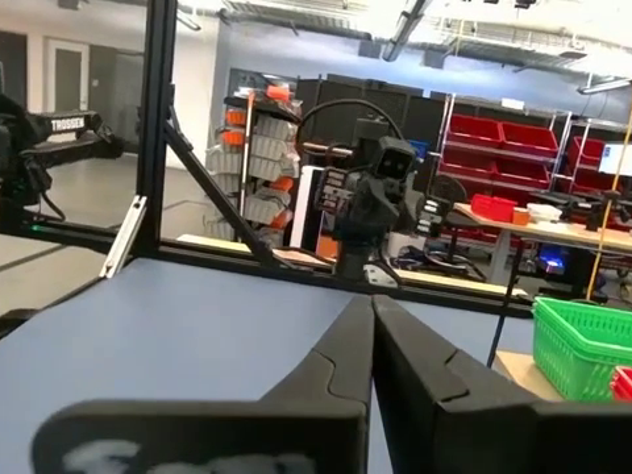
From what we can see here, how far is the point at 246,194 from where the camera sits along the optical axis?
8.064ft

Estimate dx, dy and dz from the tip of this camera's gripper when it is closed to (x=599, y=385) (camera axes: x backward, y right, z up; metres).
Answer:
(-0.256, 0.235, -0.112)

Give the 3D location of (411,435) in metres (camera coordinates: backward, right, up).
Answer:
(-0.070, 0.016, -0.033)

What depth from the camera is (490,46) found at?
12.465 ft

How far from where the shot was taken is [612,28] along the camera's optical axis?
3.334m

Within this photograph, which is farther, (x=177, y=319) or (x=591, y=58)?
(x=591, y=58)

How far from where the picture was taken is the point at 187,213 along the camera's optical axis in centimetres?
355.1

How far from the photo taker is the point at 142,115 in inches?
26.56

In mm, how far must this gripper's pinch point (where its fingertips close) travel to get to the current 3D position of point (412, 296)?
637

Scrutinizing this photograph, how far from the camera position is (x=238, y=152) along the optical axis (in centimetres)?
233.0

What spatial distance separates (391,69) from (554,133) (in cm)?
160.4

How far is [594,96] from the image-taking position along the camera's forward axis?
387.9cm

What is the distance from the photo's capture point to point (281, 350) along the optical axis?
0.501 metres

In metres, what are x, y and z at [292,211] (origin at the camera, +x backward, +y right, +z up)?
(-2.636, -0.138, 0.158)

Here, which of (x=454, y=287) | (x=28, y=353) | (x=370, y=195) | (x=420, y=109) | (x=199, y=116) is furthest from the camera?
(x=199, y=116)

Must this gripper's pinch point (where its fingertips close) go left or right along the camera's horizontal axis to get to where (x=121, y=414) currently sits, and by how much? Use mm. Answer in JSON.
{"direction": "left", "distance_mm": 30}

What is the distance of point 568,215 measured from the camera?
2466 mm

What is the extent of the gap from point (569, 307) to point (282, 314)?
0.355 m

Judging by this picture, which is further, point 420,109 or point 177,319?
point 420,109

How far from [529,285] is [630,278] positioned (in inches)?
32.60

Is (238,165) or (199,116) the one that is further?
(199,116)

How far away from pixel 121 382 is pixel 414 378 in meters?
0.400

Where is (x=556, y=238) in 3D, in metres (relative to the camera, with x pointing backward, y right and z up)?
(-2.120, 1.217, -0.009)

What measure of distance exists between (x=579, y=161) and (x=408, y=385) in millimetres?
4219

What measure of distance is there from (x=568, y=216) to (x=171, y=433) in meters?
2.859

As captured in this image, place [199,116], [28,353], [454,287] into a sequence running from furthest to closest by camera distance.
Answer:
1. [199,116]
2. [454,287]
3. [28,353]

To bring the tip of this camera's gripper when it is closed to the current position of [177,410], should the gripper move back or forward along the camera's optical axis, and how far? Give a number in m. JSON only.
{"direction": "back", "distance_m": 0.074}
